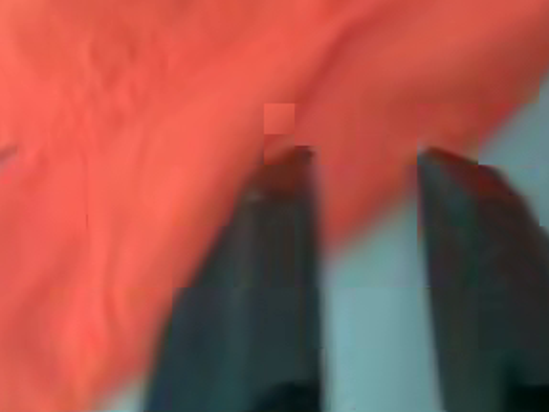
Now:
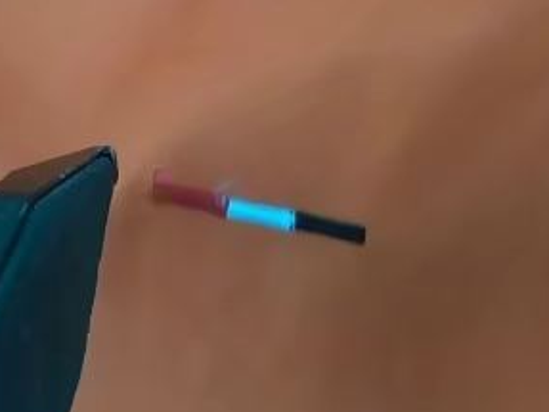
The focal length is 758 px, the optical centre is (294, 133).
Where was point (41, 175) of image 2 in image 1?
on the gripper
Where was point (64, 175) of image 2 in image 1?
on the gripper
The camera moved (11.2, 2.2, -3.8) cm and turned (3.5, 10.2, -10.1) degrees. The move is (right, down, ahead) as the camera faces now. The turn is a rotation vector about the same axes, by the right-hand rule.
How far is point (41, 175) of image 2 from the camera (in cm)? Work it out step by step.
Same point in image 1: it moves with the camera, so can't triangulate
Estimated depth ≈ 8.7 cm
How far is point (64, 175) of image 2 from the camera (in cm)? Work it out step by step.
Same point in image 1: it moves with the camera, so can't triangulate
Estimated depth ≈ 8.6 cm
